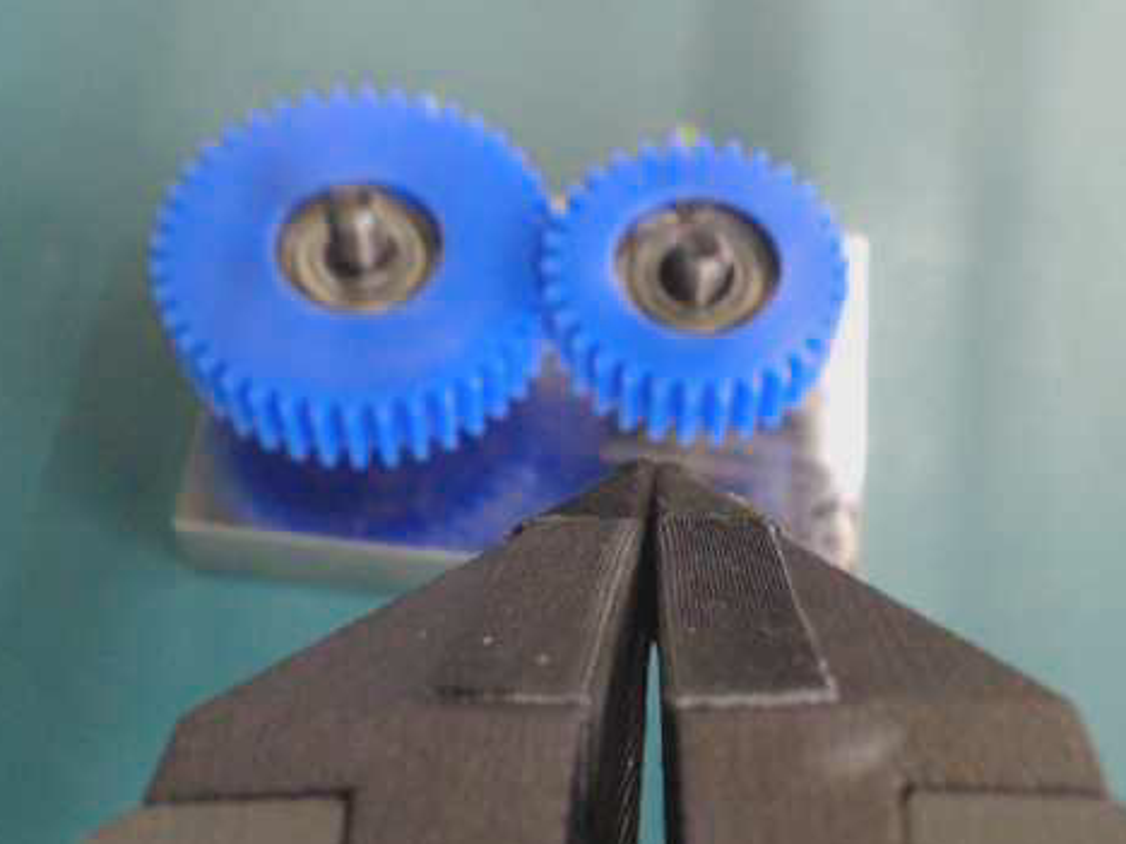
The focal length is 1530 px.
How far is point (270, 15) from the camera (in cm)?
41.6
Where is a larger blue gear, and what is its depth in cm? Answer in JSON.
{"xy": [321, 383], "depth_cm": 29.3}
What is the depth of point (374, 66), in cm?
41.1
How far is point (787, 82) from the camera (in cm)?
42.2
